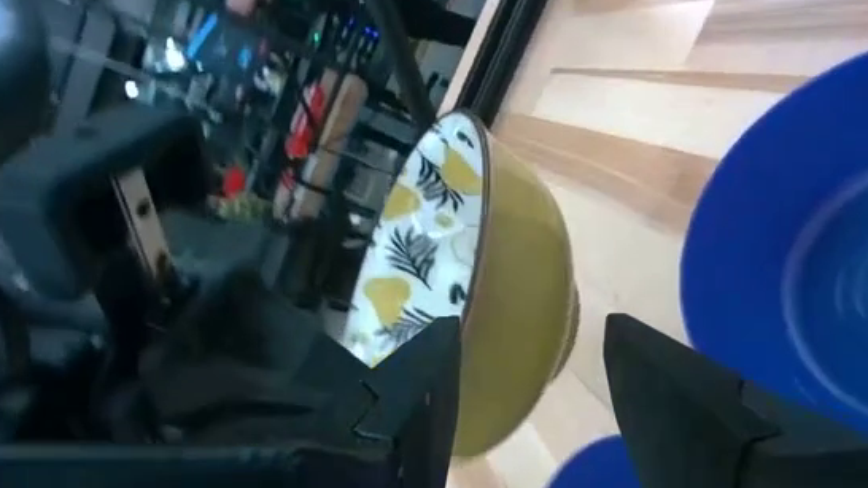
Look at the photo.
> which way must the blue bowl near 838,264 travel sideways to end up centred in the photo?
left
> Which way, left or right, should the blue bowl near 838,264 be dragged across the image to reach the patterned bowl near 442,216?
left
